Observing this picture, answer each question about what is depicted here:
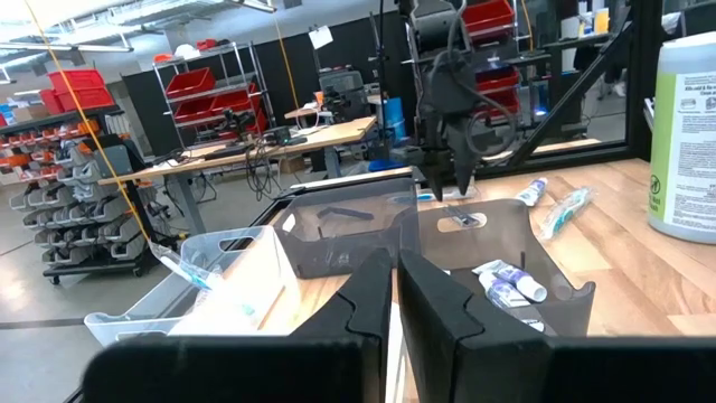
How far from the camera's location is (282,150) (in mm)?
2058

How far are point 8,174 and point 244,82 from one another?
101.42 inches

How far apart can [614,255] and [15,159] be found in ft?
11.93

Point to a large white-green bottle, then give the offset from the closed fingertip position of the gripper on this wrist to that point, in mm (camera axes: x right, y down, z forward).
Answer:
(685, 134), offset (327, -92, 263)

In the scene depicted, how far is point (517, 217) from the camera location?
404 mm

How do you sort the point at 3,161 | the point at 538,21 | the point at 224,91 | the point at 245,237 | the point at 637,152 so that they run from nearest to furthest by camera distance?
the point at 245,237 < the point at 637,152 < the point at 3,161 < the point at 538,21 < the point at 224,91

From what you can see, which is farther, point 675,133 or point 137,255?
point 137,255

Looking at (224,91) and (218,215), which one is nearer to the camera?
(218,215)

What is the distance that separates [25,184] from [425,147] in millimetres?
3487

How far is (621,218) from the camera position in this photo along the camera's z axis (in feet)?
1.58

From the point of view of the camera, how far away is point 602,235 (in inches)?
17.90

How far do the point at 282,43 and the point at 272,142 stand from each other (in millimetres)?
2866

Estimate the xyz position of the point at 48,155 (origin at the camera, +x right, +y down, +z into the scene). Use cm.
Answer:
(-221.8, -35.3, 254.2)

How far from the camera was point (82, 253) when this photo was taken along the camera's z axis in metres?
2.81

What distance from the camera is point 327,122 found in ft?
9.24

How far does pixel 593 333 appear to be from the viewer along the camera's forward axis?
0.32m

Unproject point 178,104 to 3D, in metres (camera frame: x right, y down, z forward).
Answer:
(-2.439, -1.337, 4.804)

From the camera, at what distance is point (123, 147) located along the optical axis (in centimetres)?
231.9
